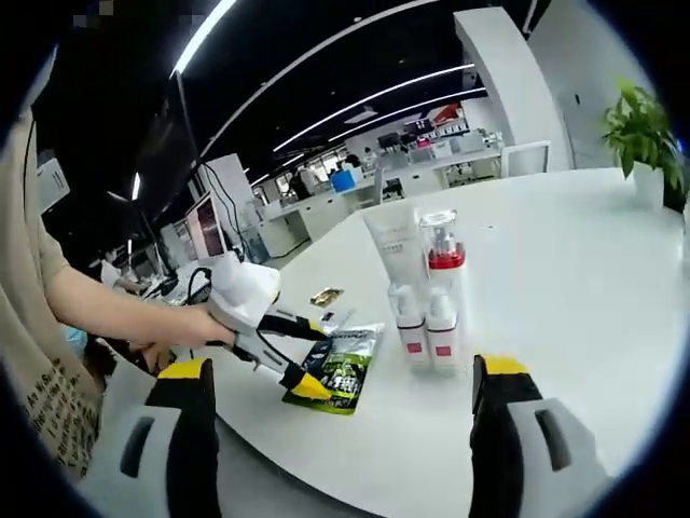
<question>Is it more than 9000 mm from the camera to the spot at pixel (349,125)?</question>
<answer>No.</answer>
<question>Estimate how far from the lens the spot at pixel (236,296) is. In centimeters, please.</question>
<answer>21.1 cm.</answer>
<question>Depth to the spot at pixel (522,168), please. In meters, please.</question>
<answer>0.828 m.</answer>
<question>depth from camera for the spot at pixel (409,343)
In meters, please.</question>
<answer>0.218 m.</answer>
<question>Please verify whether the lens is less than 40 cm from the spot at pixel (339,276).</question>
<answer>No.</answer>
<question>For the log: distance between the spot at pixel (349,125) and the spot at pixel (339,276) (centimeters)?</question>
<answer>571.7 cm.</answer>
